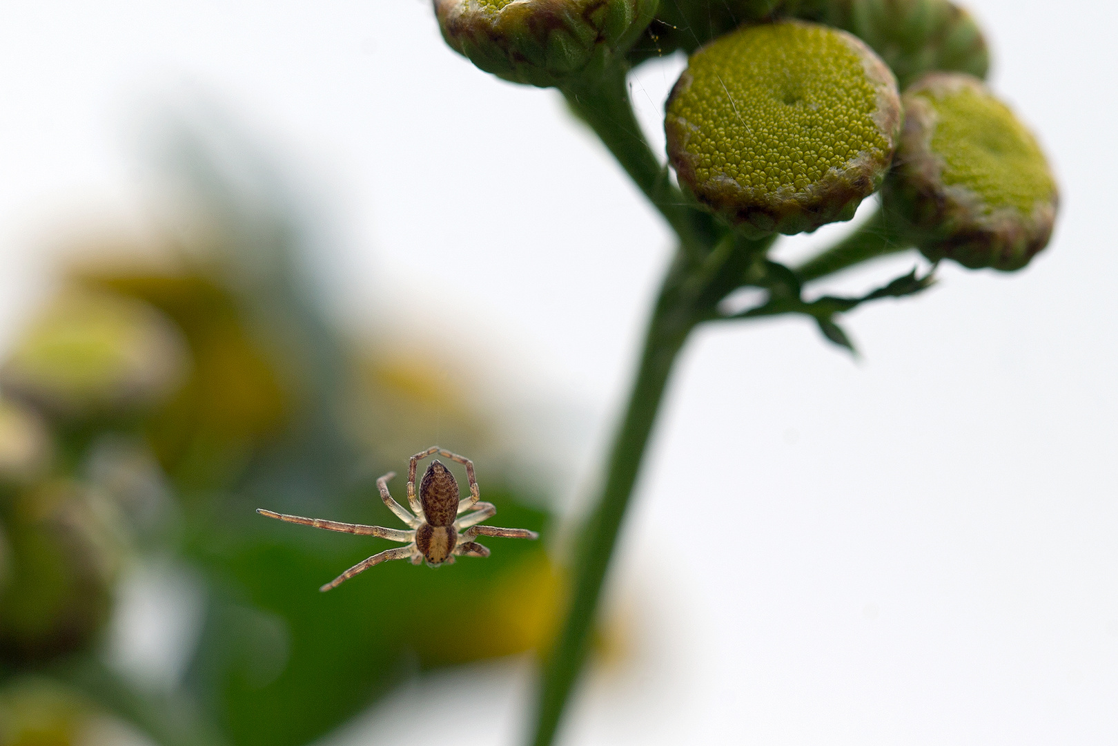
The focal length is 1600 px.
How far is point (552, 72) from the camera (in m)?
0.053
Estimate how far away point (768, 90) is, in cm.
5.5
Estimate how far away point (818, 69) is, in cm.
5.5
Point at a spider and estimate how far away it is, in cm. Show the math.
Position in the image: (426, 519)
Opposite edges: (259, 512), (535, 532)
Size in pixels = sqrt((535 - 259)^2 + (532 - 512)^2) = 277 px
Actual size: about 1.2 cm
Distance = focal length * actual size / size in pixels = 1600 * 1.2 / 277 = 6.9 cm
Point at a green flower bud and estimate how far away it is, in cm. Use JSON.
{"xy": [782, 126], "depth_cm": 5.4}
